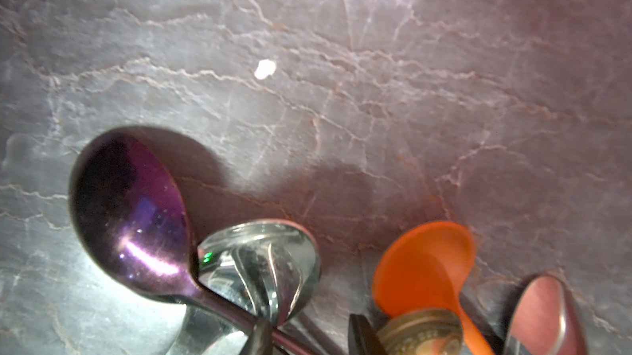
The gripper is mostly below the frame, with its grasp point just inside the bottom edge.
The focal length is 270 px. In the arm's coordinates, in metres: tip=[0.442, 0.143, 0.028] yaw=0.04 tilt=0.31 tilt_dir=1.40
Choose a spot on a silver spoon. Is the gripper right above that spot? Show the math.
Silver spoon: at (263, 266)
Spot straight below the gripper: (309, 305)
Error right in the picture ≈ -0.016 m
Error up in the picture ≈ 0.022 m
Picture right, in the arm's axes = (cos(yaw), sin(yaw)) = (cos(0.04), sin(0.04)) = (0.999, 0.040)
Picture up, in the arm's axes = (-sin(yaw), cos(yaw)) = (-0.040, 0.999)
Move = error right × picture right + error up × picture up = -0.016 × (0.999, 0.040) + 0.022 × (-0.040, 0.999) = (-0.017, 0.021) m
Target = tip + move = (0.442, 0.143) + (-0.017, 0.021) = (0.425, 0.164) m
Length of the move = √((-0.017)² + 0.021²) = 0.027 m
Lined up (within 0.02 m)? 0.027 ≥ 0.02, so no
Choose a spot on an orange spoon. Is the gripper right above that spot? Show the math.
Orange spoon: at (425, 266)
Spot straight below the gripper: (309, 305)
Error right in the picture ≈ 0.045 m
Error up in the picture ≈ 0.018 m
Picture right, in the arm's axes = (cos(yaw), sin(yaw)) = (cos(0.04), sin(0.04)) = (0.999, 0.040)
Picture up, in the arm's axes = (-sin(yaw), cos(yaw)) = (-0.040, 0.999)
Move = error right × picture right + error up × picture up = 0.045 × (0.999, 0.040) + 0.018 × (-0.040, 0.999) = (0.044, 0.020) m
Target = tip + move = (0.442, 0.143) + (0.044, 0.020) = (0.486, 0.163) m
Length of the move = √(0.044² + 0.020²) = 0.048 m
Lined up (within 0.02 m)? 0.048 ≥ 0.02, so no
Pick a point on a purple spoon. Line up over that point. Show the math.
Purple spoon: at (130, 216)
Spot straight below the gripper: (309, 305)
Error right in the picture ≈ -0.058 m
Error up in the picture ≈ 0.040 m
Picture right, in the arm's axes = (cos(yaw), sin(yaw)) = (cos(0.04), sin(0.04)) = (0.999, 0.040)
Picture up, in the arm's axes = (-sin(yaw), cos(yaw)) = (-0.040, 0.999)
Move = error right × picture right + error up × picture up = -0.058 × (0.999, 0.040) + 0.040 × (-0.040, 0.999) = (-0.060, 0.038) m
Target = tip + move = (0.442, 0.143) + (-0.060, 0.038) = (0.382, 0.181) m
Length of the move = √((-0.060)² + 0.038²) = 0.071 m
Lined up before moving (within 0.02 m)? 0.071 ≥ 0.02, so no
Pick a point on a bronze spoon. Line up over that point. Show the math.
Bronze spoon: at (425, 343)
Spot straight below the gripper: (309, 305)
Error right in the picture ≈ 0.041 m
Error up in the picture ≈ -0.004 m
Picture right, in the arm's axes = (cos(yaw), sin(yaw)) = (cos(0.04), sin(0.04)) = (0.999, 0.040)
Picture up, in the arm's axes = (-sin(yaw), cos(yaw)) = (-0.040, 0.999)
Move = error right × picture right + error up × picture up = 0.041 × (0.999, 0.040) + (-0.004) × (-0.040, 0.999) = (0.041, -0.002) m
Target = tip + move = (0.442, 0.143) + (0.041, -0.002) = (0.483, 0.141) m
Length of the move = √(0.041² + (-0.002)²) = 0.041 m
Lined up before moving (within 0.02 m)? 0.041 ≥ 0.02, so no
